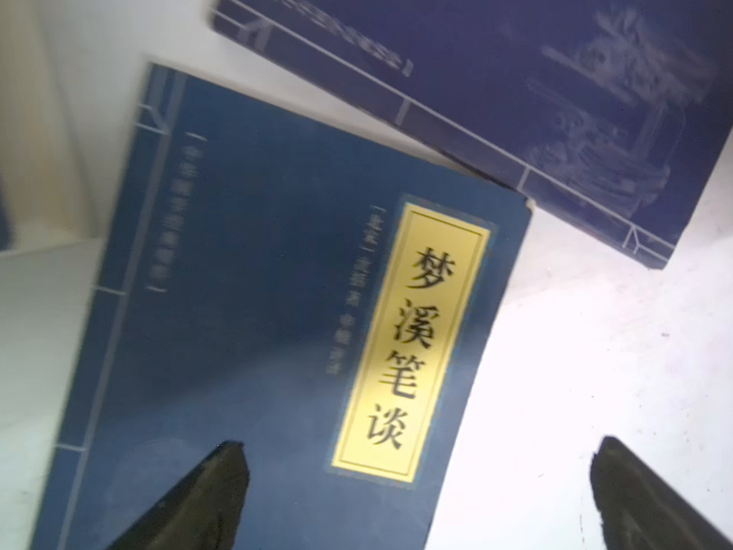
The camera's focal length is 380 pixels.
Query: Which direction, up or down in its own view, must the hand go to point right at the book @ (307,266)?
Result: Up, in its own frame.
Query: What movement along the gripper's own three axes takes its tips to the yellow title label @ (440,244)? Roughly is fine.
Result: Shift 1 centimeter to the right, 3 centimeters up and 6 centimeters forward.
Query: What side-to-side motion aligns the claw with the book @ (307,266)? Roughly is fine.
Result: I'd say 4 centimeters to the left.
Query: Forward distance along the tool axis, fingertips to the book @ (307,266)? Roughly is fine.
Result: 5 centimeters ahead.
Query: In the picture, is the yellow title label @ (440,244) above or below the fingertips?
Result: The yellow title label @ (440,244) appears above the fingertips in the picture.
